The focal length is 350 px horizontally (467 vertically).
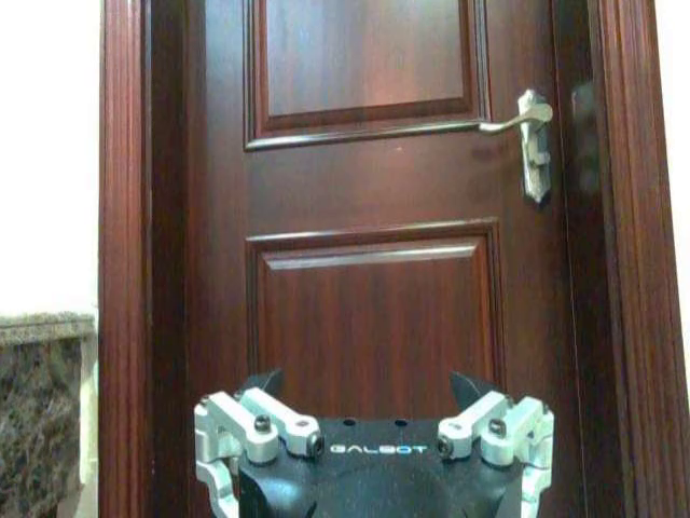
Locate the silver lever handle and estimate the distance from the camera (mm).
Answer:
(522,134), 613 mm

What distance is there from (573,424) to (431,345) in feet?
0.825

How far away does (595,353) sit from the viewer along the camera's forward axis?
53.7 cm

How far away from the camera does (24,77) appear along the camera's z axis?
0.645 m

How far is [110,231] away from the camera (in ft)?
1.797

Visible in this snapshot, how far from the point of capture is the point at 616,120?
0.499 meters

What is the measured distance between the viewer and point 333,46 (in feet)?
2.163

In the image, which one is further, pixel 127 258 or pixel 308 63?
pixel 308 63

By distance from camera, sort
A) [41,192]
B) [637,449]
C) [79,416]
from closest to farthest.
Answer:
[637,449] → [79,416] → [41,192]

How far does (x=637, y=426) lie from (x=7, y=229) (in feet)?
3.420

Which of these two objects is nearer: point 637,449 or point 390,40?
point 637,449

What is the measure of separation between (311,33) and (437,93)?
0.253 meters

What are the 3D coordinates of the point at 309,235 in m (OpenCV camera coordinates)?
(-0.072, -0.038, 0.642)

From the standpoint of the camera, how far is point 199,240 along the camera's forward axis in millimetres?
657

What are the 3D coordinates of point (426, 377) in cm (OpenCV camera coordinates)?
(13.5, 14.9, 61.6)

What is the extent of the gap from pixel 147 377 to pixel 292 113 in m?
0.417

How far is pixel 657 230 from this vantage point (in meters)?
0.481

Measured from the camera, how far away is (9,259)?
61.7 cm
